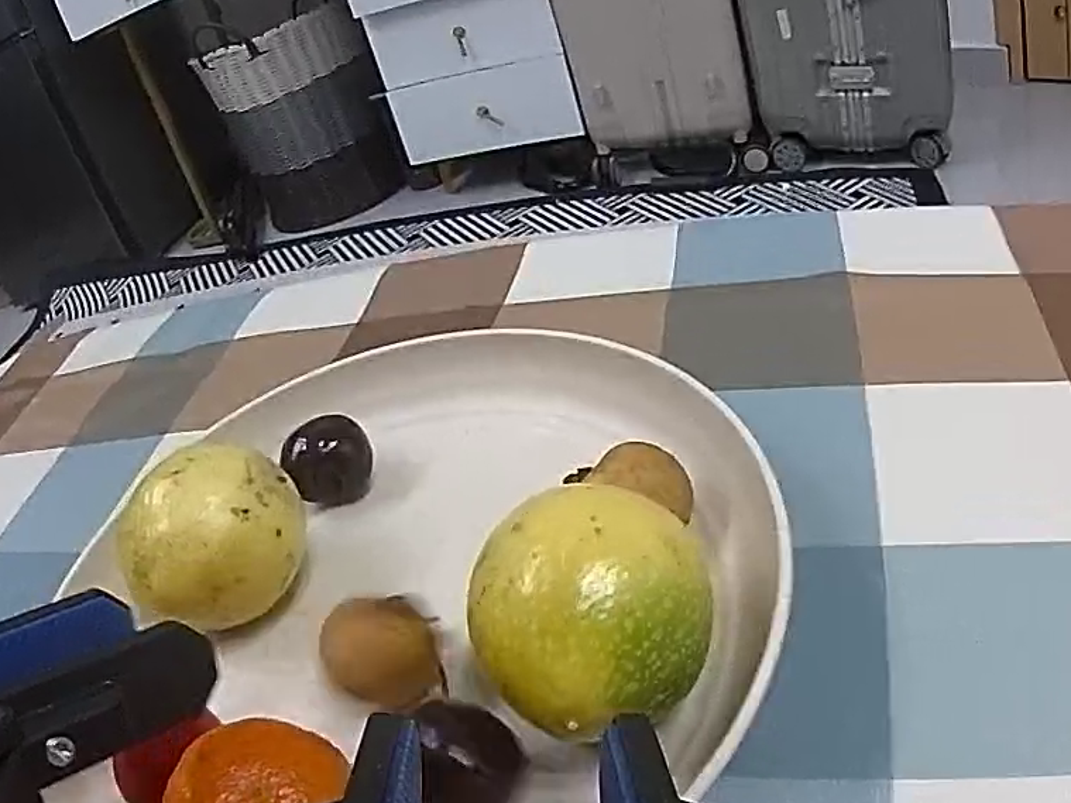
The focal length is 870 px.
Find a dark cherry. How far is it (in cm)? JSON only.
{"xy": [328, 455], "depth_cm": 24.5}
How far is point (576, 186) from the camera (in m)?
1.490
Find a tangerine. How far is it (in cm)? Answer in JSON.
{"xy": [250, 774], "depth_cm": 15.2}
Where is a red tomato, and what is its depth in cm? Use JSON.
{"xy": [140, 774], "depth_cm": 17.3}
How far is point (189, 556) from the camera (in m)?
0.200
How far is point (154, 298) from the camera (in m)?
1.704
